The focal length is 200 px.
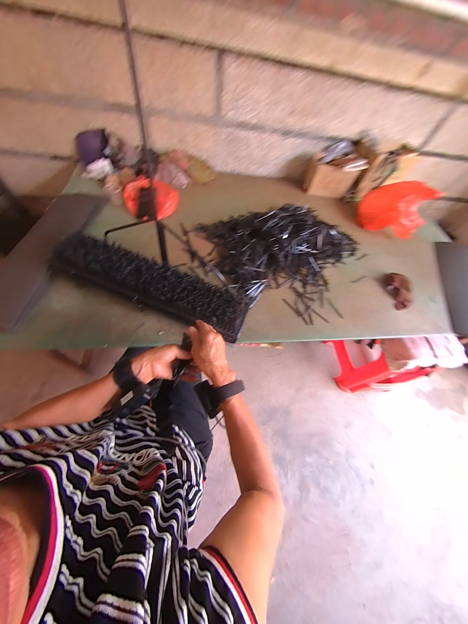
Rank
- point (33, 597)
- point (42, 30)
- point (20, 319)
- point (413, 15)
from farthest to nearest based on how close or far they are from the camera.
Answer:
point (413, 15) → point (42, 30) → point (20, 319) → point (33, 597)

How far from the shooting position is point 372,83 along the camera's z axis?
0.911m

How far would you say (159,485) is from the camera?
217 millimetres

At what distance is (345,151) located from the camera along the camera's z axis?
3.583 ft

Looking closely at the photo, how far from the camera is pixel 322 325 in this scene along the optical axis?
0.699 metres

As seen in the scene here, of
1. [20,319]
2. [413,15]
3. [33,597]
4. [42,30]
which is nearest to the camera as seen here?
[33,597]

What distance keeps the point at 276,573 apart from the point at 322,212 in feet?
5.143

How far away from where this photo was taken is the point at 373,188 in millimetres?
1106

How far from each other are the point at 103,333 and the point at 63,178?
1015 millimetres

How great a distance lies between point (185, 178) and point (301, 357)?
1.156 metres

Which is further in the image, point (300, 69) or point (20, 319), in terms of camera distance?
point (300, 69)

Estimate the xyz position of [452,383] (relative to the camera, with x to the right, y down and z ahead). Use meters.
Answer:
(1.327, 0.438, 1.216)

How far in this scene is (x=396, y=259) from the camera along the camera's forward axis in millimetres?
946

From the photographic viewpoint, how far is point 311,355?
1.229m

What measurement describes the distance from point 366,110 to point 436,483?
185.0 cm

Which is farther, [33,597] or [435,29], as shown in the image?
[435,29]

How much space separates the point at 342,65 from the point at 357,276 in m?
0.898

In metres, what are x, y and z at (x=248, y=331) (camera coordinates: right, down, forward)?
(0.048, 0.063, 0.652)

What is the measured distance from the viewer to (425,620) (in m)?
0.724

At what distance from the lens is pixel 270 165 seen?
3.769 feet

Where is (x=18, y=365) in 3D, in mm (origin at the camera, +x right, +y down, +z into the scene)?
(-989, 247, 915)

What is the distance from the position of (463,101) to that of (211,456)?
211.6 cm
